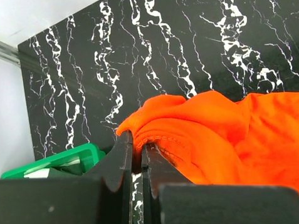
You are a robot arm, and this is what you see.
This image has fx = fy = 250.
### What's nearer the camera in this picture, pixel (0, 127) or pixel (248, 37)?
pixel (248, 37)

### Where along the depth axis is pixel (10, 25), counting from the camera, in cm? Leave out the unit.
57.0

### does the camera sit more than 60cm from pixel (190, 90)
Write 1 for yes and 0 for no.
0

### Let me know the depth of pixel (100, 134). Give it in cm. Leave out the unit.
52.2

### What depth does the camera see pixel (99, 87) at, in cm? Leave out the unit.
54.2

